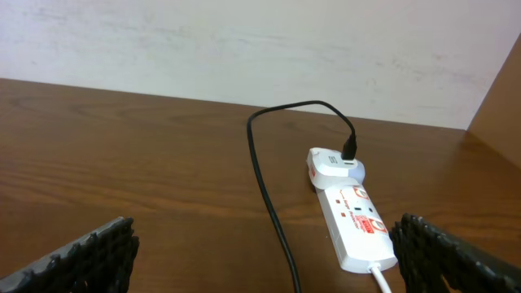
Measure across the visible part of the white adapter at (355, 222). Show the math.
Physical span ≈ 16.8 cm
Edges: (330, 150), (372, 272)
Span in pixels = √((372 − 330)² + (272 − 150)²) = 129 px
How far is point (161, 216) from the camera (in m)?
0.31
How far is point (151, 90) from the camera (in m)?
0.60
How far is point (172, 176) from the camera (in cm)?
37.1
